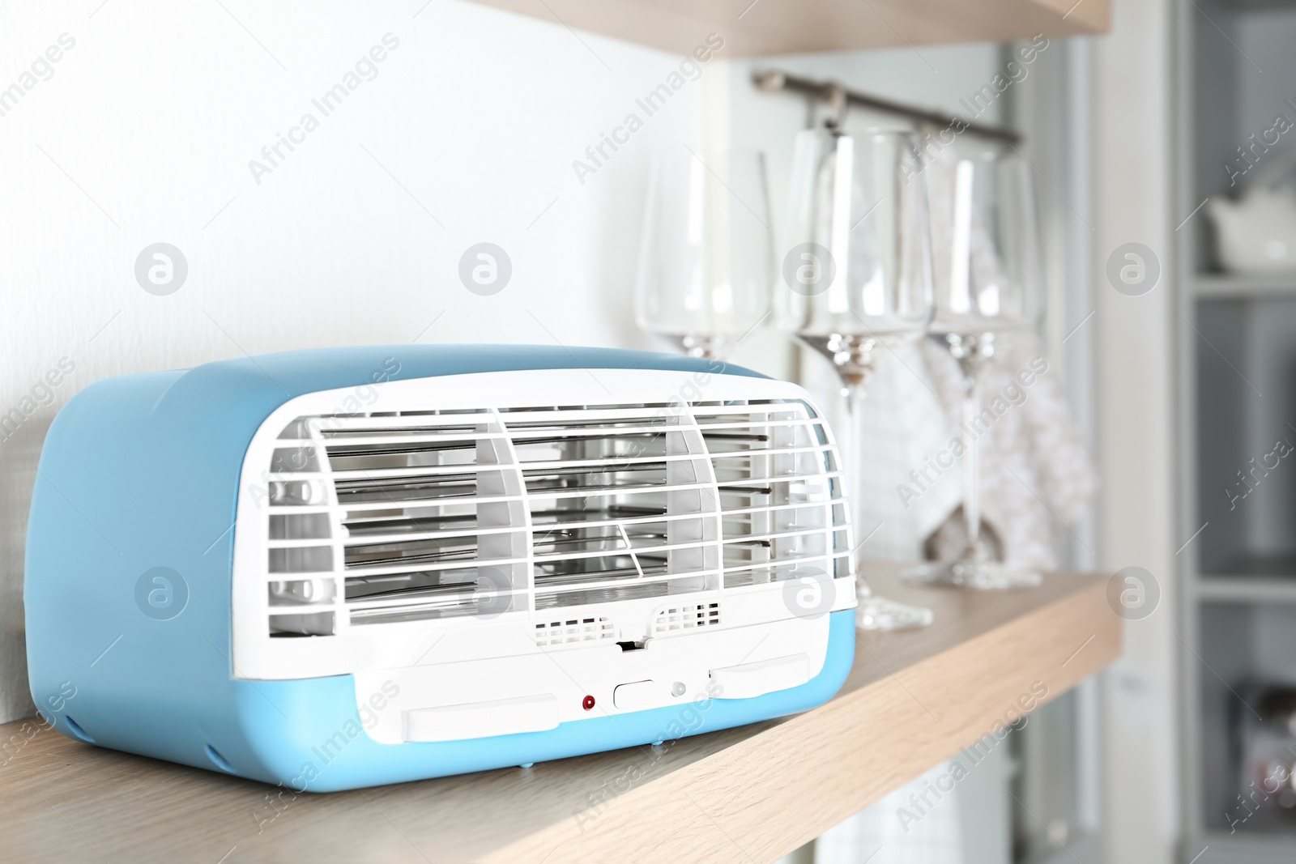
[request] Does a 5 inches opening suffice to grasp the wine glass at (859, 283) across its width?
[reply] Yes.
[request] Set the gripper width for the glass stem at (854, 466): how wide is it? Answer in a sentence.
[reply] The breadth of the glass stem at (854, 466) is about 0.3 inches.
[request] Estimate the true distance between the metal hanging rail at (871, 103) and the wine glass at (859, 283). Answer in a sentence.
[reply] The 3D distance between the metal hanging rail at (871, 103) and the wine glass at (859, 283) comes to 13.4 inches.
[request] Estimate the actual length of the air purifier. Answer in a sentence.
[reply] The overall length of the air purifier works out to 10.7 inches.
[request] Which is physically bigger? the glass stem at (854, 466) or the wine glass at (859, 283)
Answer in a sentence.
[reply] Comparing the real dimensions of the glass stem at (854, 466) and the wine glass at (859, 283), the bigger is the wine glass.
